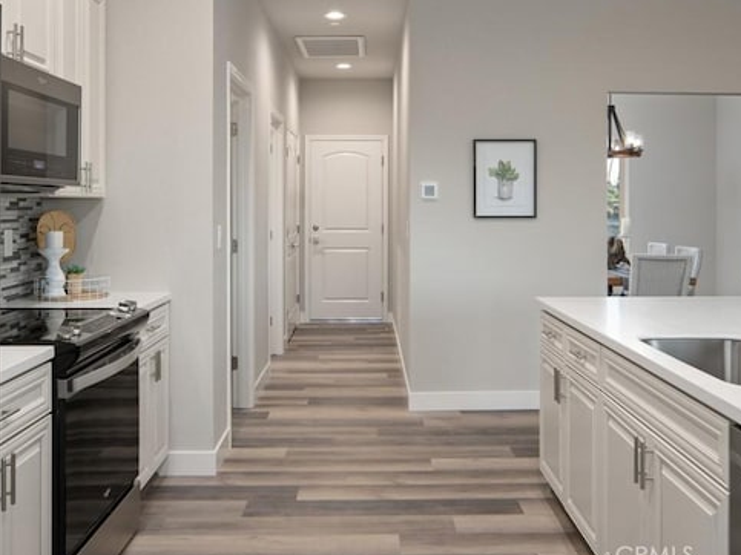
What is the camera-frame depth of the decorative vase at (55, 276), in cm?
296.9
